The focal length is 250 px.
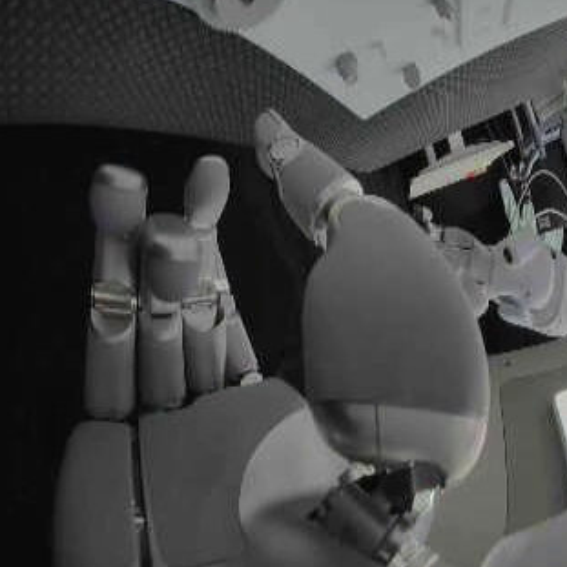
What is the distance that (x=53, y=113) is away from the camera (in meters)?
0.12

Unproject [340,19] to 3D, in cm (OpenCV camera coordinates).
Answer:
(4.9, -16.5, 14.5)

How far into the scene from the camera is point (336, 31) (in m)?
0.16

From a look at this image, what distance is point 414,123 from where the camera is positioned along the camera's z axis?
0.42m

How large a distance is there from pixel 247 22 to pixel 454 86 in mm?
381

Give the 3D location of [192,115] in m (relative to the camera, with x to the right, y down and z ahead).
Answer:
(-0.094, -0.138, 0.217)

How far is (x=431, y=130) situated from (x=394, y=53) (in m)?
0.39

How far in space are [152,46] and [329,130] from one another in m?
0.30

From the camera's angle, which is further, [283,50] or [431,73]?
[431,73]

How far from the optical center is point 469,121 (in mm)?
469

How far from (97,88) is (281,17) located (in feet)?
0.49

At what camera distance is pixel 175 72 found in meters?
0.15

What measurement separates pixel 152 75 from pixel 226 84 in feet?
0.23

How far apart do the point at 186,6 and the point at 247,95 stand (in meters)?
0.12

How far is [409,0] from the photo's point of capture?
13.1 centimetres

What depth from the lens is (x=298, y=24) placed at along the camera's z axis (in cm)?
14.3

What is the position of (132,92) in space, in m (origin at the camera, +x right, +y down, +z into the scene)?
(-0.125, -0.124, 0.151)

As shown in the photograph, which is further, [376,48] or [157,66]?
[376,48]

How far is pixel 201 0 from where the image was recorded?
0.09m

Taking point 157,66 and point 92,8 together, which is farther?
point 157,66

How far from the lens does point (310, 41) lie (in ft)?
0.53

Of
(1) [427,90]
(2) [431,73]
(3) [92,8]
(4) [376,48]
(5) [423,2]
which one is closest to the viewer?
(3) [92,8]

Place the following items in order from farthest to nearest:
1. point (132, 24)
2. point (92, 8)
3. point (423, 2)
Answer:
point (423, 2) → point (132, 24) → point (92, 8)
